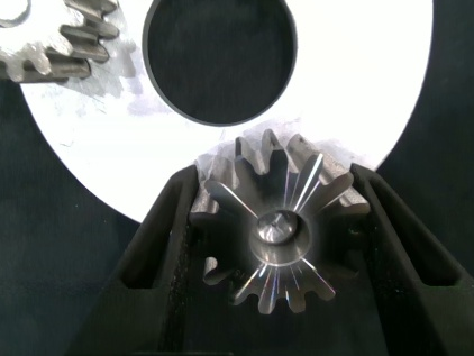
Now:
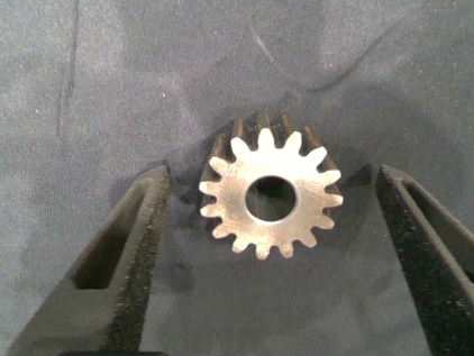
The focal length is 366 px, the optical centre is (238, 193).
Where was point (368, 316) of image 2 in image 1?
out of view
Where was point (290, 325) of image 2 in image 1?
out of view
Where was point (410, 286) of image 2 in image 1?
on the gripper
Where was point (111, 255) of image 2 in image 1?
on the gripper
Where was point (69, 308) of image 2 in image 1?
on the gripper
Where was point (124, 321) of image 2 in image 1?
on the gripper
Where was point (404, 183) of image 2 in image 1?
on the gripper
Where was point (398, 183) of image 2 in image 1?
on the gripper
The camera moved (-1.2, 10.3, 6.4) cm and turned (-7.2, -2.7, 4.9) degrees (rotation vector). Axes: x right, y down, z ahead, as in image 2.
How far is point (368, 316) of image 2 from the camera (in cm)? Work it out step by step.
In image 1: out of view, so can't triangulate
Estimated depth ≈ 15.4 cm
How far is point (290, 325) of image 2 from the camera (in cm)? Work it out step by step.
In image 1: out of view, so can't triangulate
Estimated depth ≈ 15.6 cm
